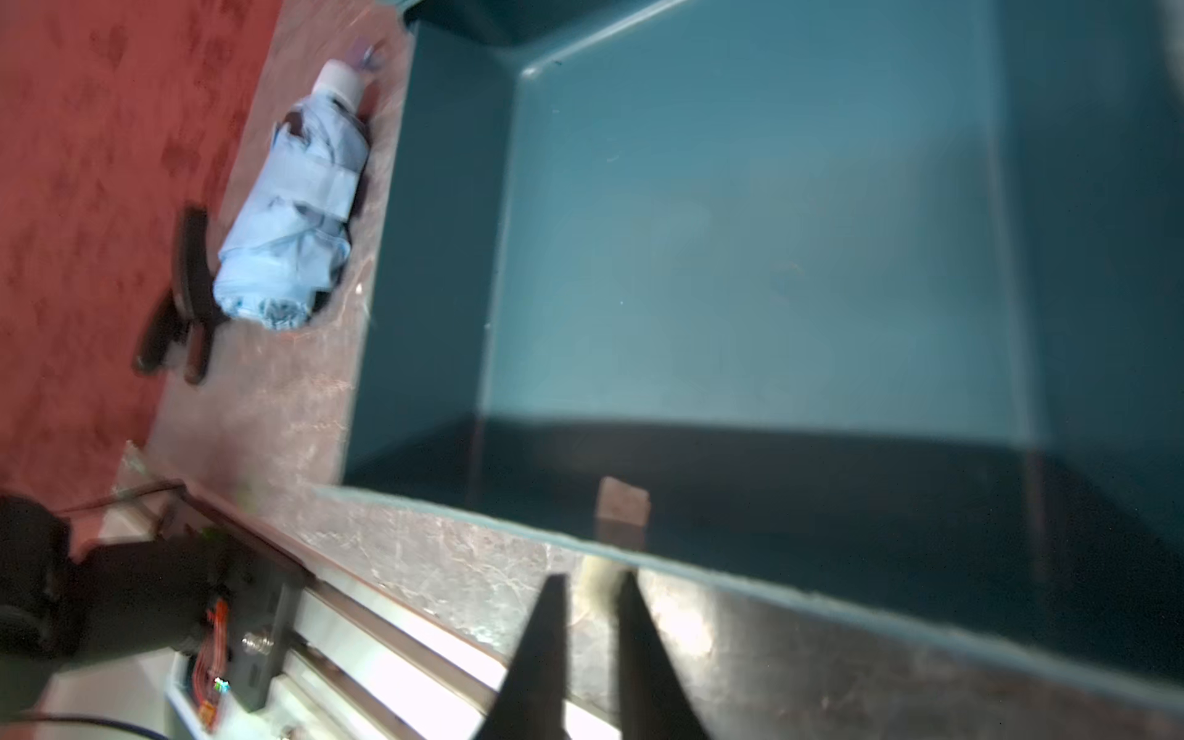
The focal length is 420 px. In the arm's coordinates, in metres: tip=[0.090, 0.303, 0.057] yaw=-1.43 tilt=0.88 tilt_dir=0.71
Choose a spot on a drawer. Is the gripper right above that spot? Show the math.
Drawer: at (736, 257)
Spot straight below the gripper: (668, 563)
Gap right in the image ≈ 0.028 m
Gap up in the image ≈ 0.093 m
Image right, in the arm's axes = (cos(yaw), sin(yaw)) = (cos(-1.43), sin(-1.43)) = (0.140, -0.990)
Image up, in the arm's axes = (-sin(yaw), cos(yaw)) = (0.990, 0.140)
Move = gap right × image right + gap up × image up = 0.028 × (0.140, -0.990) + 0.093 × (0.990, 0.140) = (0.096, -0.015) m
Target = tip + move = (0.090, 0.303) + (0.096, -0.015) = (0.186, 0.288) m
Length of the move = √(0.096² + (-0.015)²) = 0.097 m
Lined up (within 0.02 m)? 0.097 ≥ 0.02, so no
